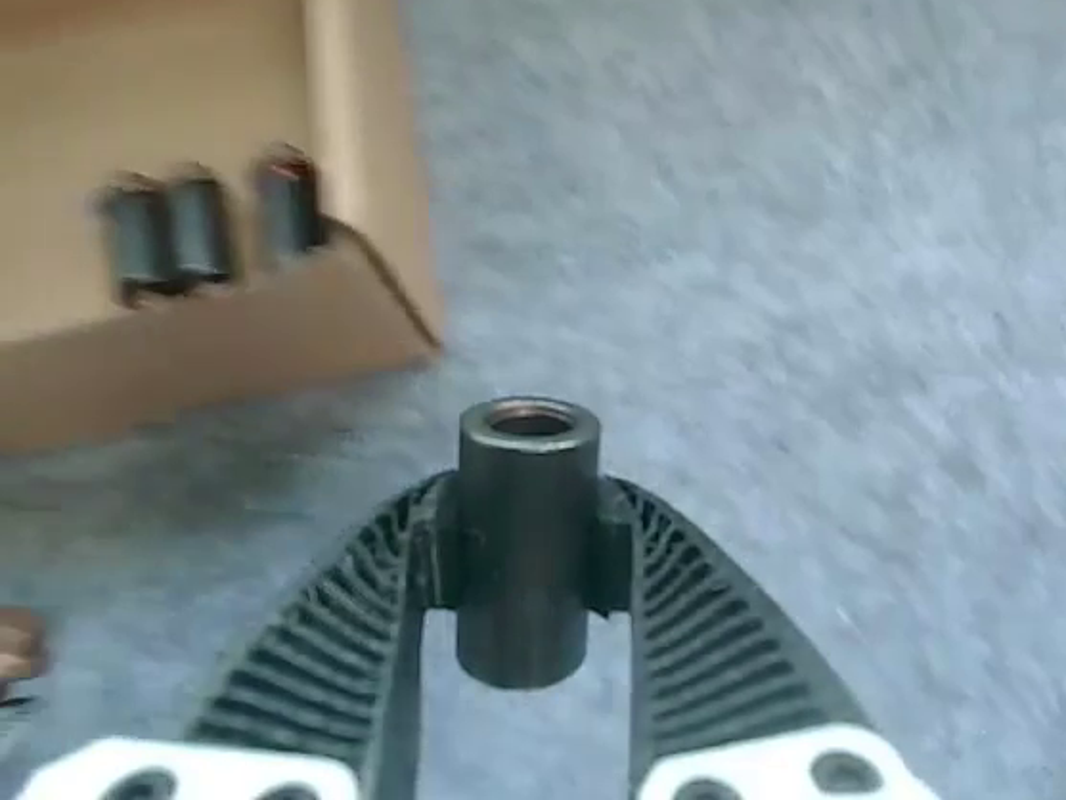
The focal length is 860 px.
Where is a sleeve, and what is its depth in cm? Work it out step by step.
Position in the image: (527, 600)
Edges: (528, 688), (532, 397)
Apparent size = sqrt((532 - 528)^2 + (688 - 397)^2) = 291 px
Actual size: about 4.0 cm
Depth = focal length * actual size / apparent size = 860 * 4.0 / 291 = 11.8 cm
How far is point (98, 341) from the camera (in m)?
0.201
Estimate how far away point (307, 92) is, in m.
0.294
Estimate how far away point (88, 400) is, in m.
0.224
